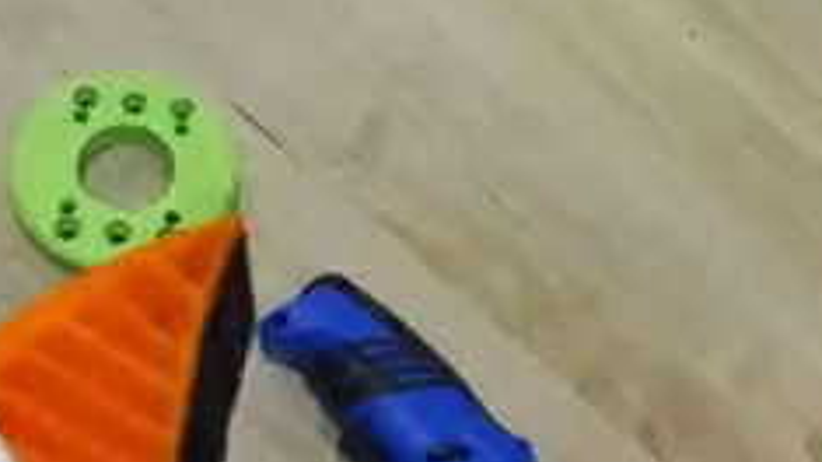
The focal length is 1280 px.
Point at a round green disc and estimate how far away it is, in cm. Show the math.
Location: (106, 110)
Edges: (13, 199), (218, 119)
Apparent size = sqrt((218 - 13)^2 + (199 - 119)^2) = 220 px
Real size: about 8.6 cm
Distance from the camera = focal length * real size / apparent size = 1280 * 8.6 / 220 = 50.0 cm
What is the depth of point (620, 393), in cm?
57.4
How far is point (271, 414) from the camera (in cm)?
52.2
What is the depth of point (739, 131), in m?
0.65
